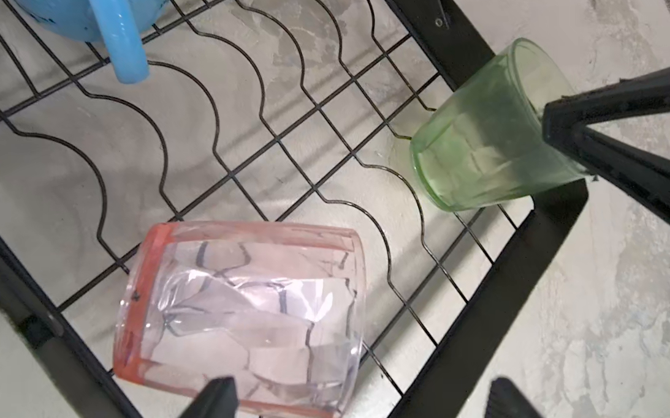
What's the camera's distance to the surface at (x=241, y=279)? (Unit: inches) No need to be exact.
7 inches or so.
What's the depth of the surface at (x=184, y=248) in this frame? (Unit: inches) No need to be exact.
Looks like 7 inches.
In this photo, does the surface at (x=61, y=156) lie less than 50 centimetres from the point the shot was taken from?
Yes.
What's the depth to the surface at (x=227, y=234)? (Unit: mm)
Around 185 millimetres.
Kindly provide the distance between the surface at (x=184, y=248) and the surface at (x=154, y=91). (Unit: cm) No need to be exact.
They're about 11 centimetres apart.
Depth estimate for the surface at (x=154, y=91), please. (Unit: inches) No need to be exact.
Looks like 9 inches.
